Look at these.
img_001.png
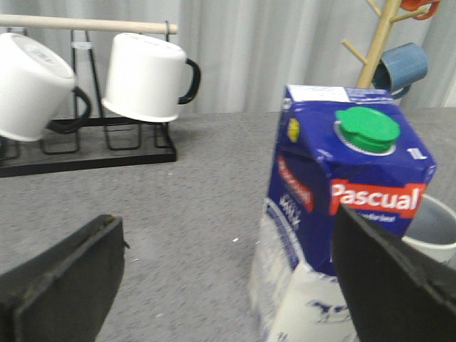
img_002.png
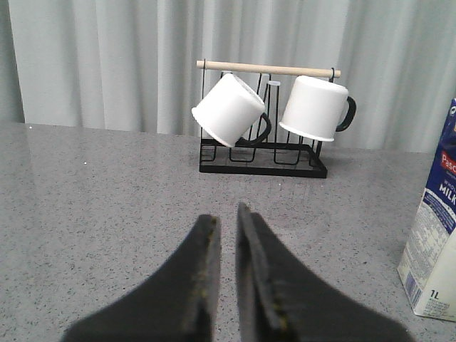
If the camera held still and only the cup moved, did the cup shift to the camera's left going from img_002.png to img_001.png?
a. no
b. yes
b. yes
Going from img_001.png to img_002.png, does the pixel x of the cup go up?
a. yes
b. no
a. yes
